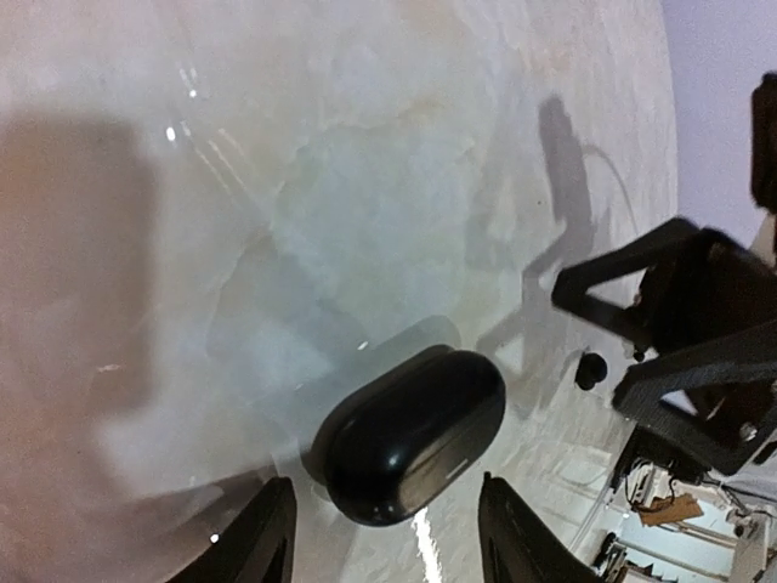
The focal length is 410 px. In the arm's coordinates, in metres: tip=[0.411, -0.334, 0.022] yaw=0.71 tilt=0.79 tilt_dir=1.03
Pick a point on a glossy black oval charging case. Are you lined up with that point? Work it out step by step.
Glossy black oval charging case: at (414, 428)
Where the gripper would land if lowered vertically: (386, 499)
Error right in the picture ~ 0.012 m
Error up in the picture ~ 0.015 m
Picture right, in the arm's axes = (cos(yaw), sin(yaw)) = (cos(0.71), sin(0.71)) = (0.758, 0.652)
Picture up, in the arm's axes = (-sin(yaw), cos(yaw)) = (-0.652, 0.758)
Move = error right * picture right + error up * picture up = 0.012 * (0.758, 0.652) + 0.015 * (-0.652, 0.758) = (-0.001, 0.019) m
Target = tip + move = (0.411, -0.334) + (-0.001, 0.019) = (0.410, -0.315) m
Length of the move = sqrt((-0.001)**2 + 0.019**2) = 0.019 m
Lined up (within 0.02 m)? 0.019 < 0.02, so yes
